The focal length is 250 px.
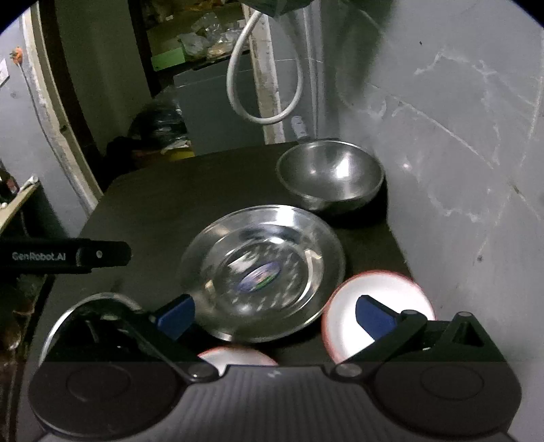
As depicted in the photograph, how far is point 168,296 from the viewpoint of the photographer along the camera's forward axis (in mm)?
235

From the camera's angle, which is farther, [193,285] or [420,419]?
[193,285]

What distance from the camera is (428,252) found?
187 millimetres

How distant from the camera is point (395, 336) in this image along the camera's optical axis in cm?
7.1

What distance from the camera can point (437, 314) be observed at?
17.4 centimetres

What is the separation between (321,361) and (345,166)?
22.7 cm

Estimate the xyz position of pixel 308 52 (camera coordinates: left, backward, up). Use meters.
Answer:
(-0.072, -0.466, 0.421)

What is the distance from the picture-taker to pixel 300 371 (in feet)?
0.182

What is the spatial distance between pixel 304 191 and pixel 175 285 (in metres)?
0.183

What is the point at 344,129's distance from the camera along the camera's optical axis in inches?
15.14

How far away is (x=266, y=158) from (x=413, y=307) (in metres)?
0.332

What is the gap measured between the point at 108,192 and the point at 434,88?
529mm

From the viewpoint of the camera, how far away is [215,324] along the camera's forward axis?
0.651ft

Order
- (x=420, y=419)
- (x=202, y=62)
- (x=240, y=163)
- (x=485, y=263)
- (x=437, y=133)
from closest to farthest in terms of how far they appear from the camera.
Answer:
(x=420, y=419) → (x=485, y=263) → (x=437, y=133) → (x=240, y=163) → (x=202, y=62)

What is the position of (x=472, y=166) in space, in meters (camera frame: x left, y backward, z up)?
(-0.118, -0.114, 0.042)

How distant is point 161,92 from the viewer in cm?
134.2

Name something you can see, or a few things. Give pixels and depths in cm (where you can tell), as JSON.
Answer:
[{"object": "steel plate", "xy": [261, 268], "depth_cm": 24.9}, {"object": "steel bowl", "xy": [329, 176], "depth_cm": 30.8}, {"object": "wide steel dish", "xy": [57, 323]}, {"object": "wall", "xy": [459, 170], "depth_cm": 13.0}, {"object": "white plate", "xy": [238, 357], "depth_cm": 15.7}, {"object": "white bowl", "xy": [343, 319], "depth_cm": 16.7}]

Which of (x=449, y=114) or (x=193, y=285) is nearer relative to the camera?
(x=449, y=114)
